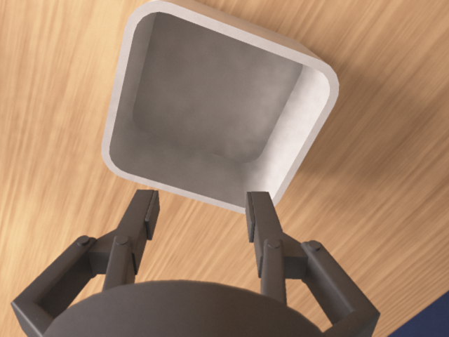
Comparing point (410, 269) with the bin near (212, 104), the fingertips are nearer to the bin.
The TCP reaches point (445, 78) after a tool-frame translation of 8.3 inches to the right, 0.8 inches up and 6.5 inches forward.
